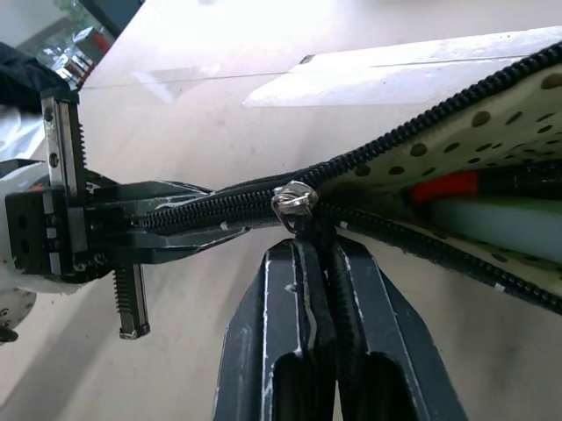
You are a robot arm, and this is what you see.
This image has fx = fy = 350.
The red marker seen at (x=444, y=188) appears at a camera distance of 0.110 m.
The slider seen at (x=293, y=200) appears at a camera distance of 0.084 m.
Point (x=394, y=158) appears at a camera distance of 0.080 m.
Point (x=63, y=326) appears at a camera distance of 0.290 m.
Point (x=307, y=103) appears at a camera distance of 0.259 m.
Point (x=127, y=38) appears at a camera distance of 0.573 m.
